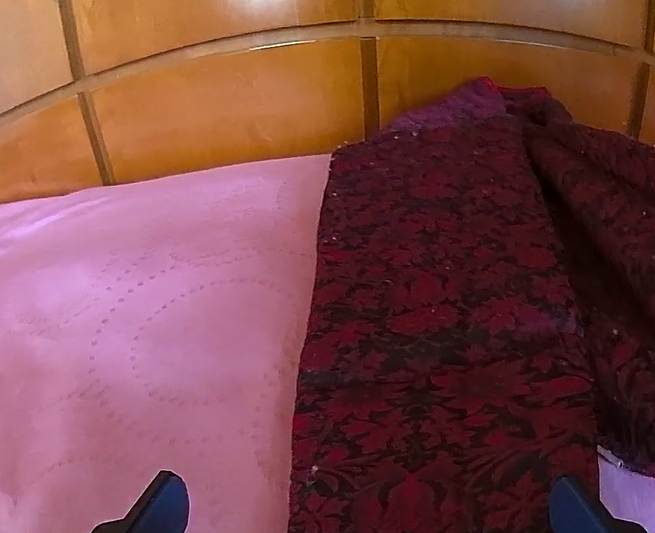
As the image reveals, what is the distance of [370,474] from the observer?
0.148m

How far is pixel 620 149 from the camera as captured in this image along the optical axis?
0.225 metres

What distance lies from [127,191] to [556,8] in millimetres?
592

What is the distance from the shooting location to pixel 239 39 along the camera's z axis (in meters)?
0.516

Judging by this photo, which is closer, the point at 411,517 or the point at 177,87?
the point at 411,517

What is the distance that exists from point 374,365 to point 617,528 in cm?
13.3

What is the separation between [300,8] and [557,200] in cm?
39.0

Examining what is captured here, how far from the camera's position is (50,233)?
46.3cm

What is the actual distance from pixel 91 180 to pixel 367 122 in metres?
0.427

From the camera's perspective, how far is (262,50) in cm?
52.4

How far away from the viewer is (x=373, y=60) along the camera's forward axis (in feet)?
1.725

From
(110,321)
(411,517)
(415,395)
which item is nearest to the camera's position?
(411,517)

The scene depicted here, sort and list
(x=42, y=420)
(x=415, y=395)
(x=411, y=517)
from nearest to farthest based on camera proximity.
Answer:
(x=411, y=517)
(x=415, y=395)
(x=42, y=420)

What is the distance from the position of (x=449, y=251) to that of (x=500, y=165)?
0.378ft

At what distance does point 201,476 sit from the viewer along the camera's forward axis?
18.7 centimetres

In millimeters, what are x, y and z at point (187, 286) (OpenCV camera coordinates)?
(-105, 12, 323)

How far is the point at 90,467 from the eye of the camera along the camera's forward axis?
0.195 metres

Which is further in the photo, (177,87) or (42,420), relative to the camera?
(177,87)

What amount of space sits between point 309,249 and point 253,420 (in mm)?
165

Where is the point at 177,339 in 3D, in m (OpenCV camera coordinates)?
(-0.097, 0.044, 0.274)

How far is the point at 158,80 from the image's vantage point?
21.50 inches

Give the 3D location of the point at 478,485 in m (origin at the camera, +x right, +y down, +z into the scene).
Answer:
(0.050, 0.071, 0.128)

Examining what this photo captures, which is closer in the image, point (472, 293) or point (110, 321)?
point (472, 293)
